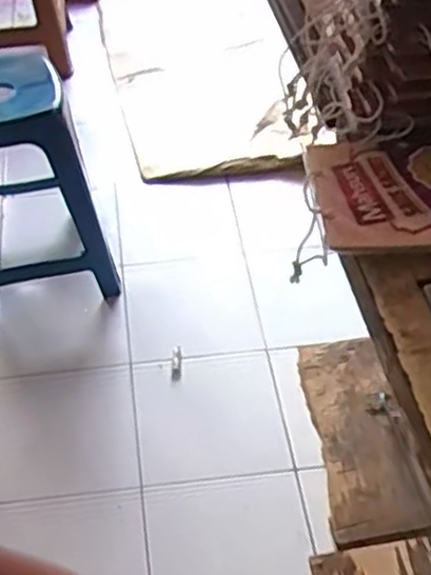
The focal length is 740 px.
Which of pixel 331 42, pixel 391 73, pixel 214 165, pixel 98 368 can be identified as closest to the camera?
pixel 391 73

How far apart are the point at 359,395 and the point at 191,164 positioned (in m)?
0.878

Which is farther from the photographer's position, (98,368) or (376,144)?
(98,368)

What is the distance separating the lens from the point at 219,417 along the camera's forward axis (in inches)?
61.43

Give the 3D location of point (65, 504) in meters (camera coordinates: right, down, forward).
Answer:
(-0.295, 0.429, 1.412)

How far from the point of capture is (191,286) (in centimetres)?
180.5

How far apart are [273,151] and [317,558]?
1191 mm

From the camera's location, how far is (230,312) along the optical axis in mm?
1742

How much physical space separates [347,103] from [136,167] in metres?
1.524

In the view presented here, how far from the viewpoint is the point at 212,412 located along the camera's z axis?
1.568 m

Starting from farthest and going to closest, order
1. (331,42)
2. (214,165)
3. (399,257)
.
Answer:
(214,165)
(331,42)
(399,257)

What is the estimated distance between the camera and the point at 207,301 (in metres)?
1.771

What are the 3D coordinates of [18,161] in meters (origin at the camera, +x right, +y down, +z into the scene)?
(-0.492, -0.313, 1.848)

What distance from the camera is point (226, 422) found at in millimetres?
1549

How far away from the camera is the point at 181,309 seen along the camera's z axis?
1754mm

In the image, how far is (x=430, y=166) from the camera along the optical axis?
0.621 m

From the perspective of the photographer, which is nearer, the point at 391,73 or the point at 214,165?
the point at 391,73

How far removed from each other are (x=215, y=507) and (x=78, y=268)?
2.218 ft

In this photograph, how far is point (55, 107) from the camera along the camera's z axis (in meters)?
1.481

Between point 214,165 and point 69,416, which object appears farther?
point 214,165

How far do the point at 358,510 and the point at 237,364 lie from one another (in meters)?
0.434

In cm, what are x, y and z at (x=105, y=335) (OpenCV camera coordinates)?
(-25.6, 11.2, 171.1)

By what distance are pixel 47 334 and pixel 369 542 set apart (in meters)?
0.896
